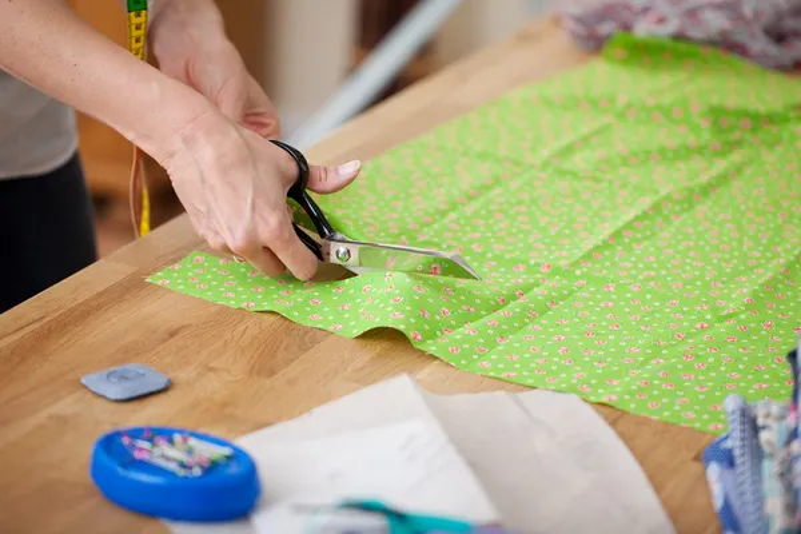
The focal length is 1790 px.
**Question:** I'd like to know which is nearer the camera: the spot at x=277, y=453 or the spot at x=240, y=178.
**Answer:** the spot at x=277, y=453

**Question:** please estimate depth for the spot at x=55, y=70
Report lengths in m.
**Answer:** 1.26 meters

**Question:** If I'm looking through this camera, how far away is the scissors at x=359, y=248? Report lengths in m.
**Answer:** 1.31 meters

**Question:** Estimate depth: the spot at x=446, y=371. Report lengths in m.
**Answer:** 1.21 meters

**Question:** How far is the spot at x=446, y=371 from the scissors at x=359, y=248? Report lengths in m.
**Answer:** 0.15 meters

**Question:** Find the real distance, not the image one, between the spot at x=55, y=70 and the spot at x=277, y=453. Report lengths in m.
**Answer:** 0.35 meters

